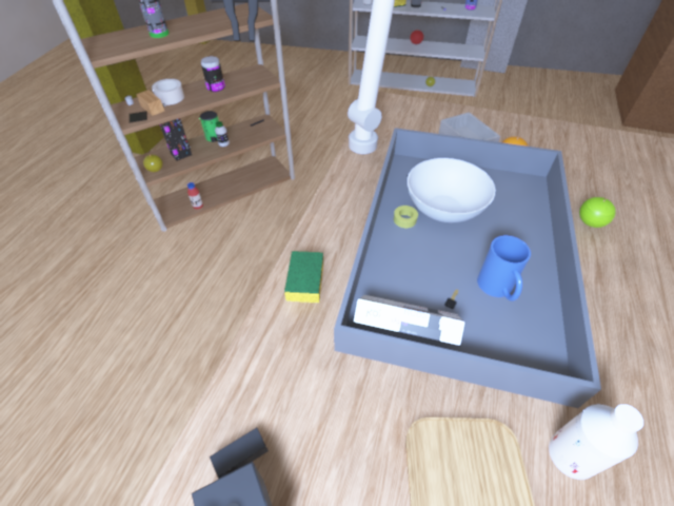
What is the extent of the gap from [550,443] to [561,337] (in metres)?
0.195

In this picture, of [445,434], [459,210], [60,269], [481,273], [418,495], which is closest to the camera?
[418,495]

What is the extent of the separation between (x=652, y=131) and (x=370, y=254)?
227.3 centimetres

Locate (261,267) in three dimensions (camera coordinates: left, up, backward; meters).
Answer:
(0.300, -0.057, -1.630)

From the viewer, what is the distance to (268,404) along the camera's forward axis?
0.654 metres

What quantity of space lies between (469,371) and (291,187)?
4.786 feet

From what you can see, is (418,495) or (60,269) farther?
(60,269)

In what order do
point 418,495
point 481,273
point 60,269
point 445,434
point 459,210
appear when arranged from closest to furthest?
point 418,495 → point 445,434 → point 481,273 → point 459,210 → point 60,269

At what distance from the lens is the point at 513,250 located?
0.768 meters

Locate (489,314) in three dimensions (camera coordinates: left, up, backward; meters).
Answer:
(-0.282, -0.114, -0.759)

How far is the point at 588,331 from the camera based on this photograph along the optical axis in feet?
2.144

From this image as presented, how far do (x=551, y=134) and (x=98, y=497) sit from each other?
1.596 m

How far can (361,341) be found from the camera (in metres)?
0.665

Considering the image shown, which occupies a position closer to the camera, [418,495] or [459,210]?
[418,495]

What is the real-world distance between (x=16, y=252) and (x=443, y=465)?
1863mm

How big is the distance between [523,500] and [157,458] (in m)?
1.013

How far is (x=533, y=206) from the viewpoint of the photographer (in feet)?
3.121

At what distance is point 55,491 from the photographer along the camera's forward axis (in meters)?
1.117

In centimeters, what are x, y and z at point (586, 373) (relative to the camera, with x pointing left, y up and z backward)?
(-38.1, -18.5, -62.6)

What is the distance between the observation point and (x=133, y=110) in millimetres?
1493

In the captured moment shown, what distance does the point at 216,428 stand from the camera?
630mm

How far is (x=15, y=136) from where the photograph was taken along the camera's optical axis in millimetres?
2236
